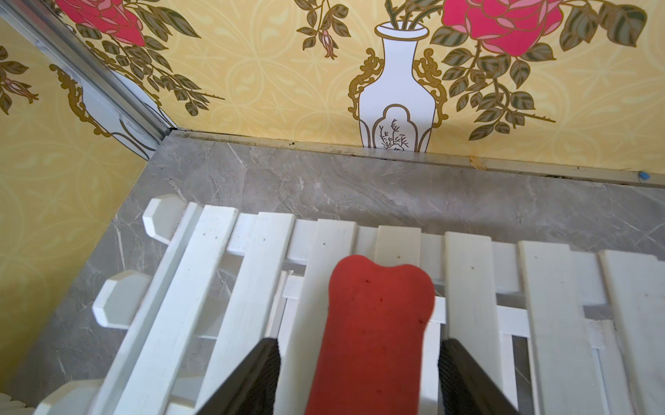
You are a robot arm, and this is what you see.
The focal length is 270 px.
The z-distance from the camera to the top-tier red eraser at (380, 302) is 91 mm.
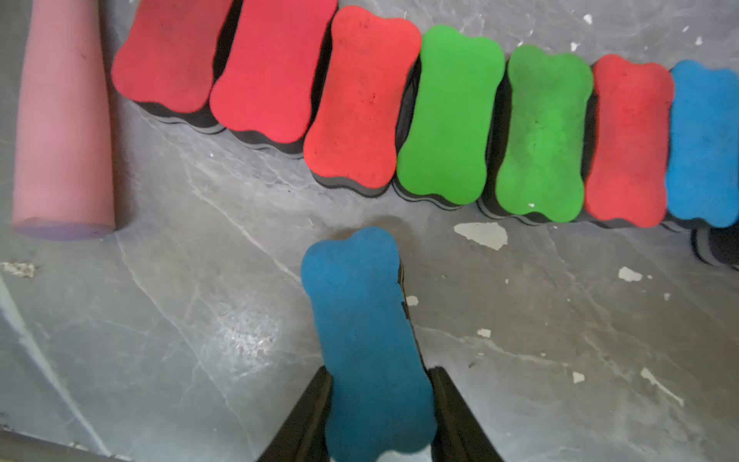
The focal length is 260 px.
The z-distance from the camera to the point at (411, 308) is 121 mm.
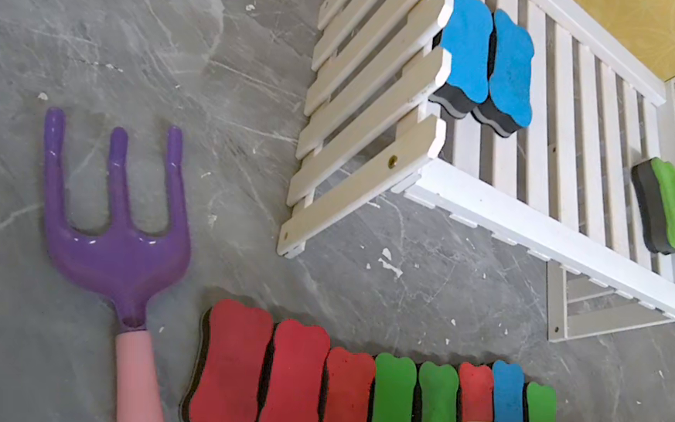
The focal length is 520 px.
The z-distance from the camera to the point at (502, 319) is 453 mm.
